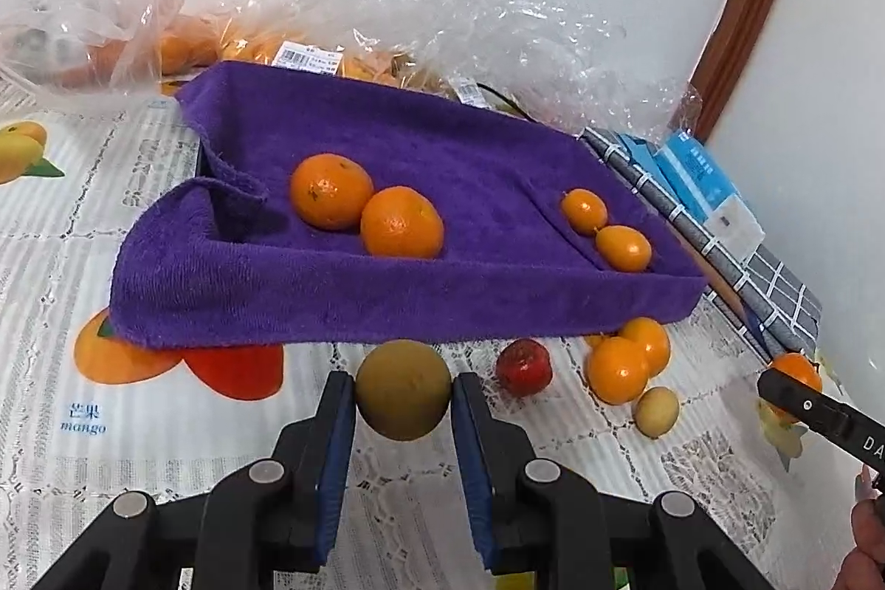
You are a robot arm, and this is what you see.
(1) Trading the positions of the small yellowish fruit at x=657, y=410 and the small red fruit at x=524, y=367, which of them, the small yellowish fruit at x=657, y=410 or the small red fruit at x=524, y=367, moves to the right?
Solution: the small red fruit
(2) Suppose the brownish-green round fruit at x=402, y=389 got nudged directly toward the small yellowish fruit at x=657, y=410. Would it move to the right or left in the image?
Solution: right
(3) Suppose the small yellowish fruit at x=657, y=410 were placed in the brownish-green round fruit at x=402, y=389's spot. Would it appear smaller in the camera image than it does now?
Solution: no
